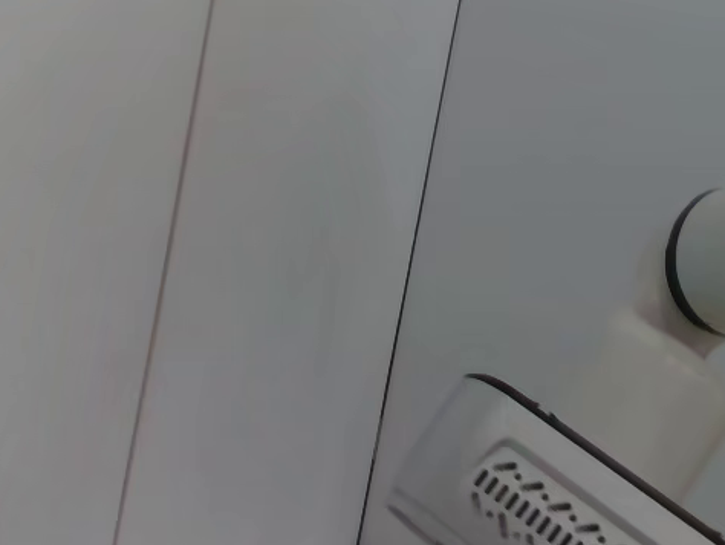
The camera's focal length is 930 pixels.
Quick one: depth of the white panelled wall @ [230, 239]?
67 centimeters
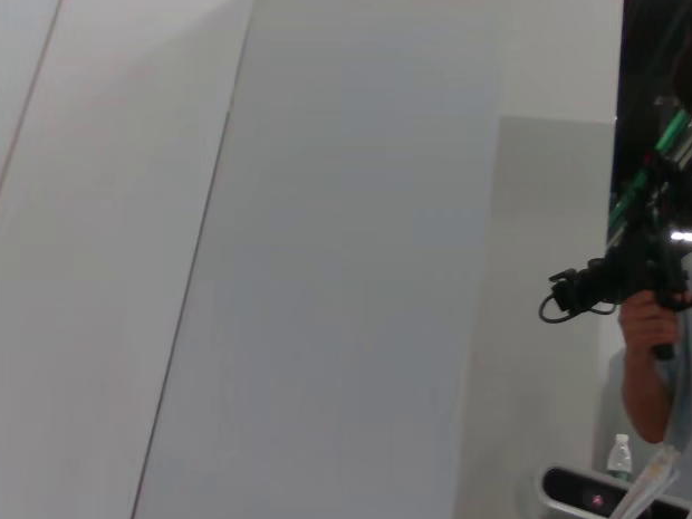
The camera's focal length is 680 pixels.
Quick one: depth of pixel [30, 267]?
59 centimeters
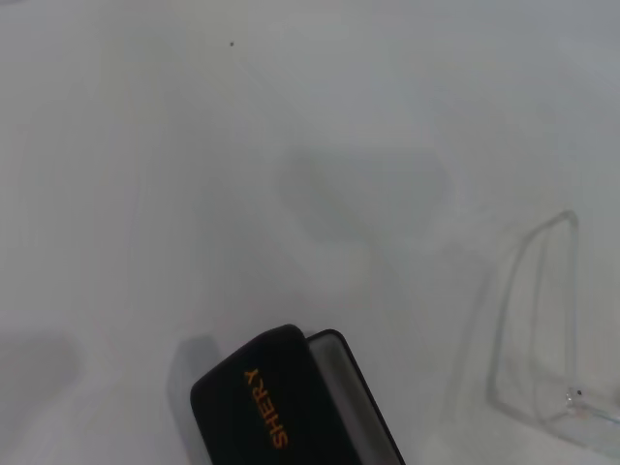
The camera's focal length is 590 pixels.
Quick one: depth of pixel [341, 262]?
33 centimeters
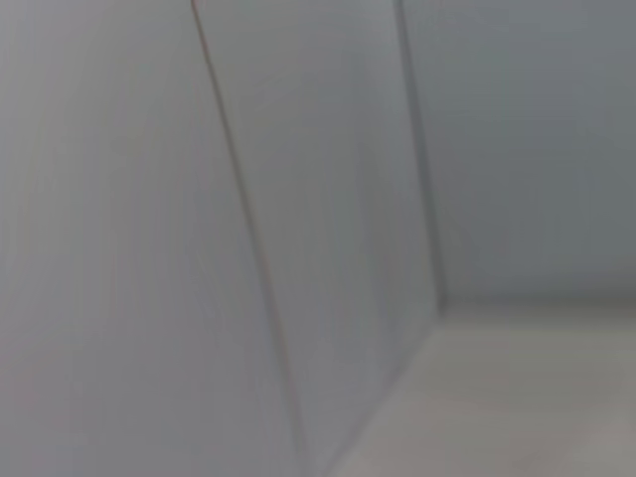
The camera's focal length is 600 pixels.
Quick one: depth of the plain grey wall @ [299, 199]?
56 centimeters
